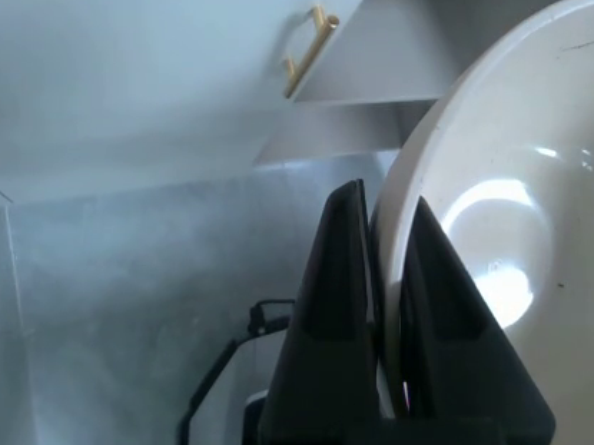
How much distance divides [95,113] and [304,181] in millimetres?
608

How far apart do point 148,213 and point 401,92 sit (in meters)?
0.572

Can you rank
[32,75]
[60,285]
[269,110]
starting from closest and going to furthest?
[32,75], [269,110], [60,285]

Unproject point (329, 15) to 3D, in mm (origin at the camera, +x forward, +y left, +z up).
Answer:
(455, -33, 203)

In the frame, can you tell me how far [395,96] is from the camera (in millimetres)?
729

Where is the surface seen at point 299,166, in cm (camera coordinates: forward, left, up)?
(113.0, -1.0, 13.4)

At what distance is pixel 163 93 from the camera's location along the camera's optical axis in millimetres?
558

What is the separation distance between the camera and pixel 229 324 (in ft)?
3.292

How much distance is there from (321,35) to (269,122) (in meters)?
0.258

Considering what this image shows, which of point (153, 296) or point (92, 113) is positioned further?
point (153, 296)

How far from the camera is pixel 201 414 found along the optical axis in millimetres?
753

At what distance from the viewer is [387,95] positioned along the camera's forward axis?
725 millimetres

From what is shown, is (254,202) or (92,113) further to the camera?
(254,202)

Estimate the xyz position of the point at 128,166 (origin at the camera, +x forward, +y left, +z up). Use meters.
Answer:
(0.792, 0.273, 0.091)

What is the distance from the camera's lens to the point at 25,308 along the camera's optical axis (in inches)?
35.43

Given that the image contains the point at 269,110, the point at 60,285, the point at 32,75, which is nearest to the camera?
the point at 32,75

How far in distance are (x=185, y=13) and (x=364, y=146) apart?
679 mm

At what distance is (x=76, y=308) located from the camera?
3.033 feet

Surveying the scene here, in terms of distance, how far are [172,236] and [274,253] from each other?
0.220 meters

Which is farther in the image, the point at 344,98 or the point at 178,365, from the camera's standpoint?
the point at 178,365

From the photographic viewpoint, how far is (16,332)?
0.863 m

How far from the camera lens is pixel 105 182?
0.845m

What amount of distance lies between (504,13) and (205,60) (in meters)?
0.543
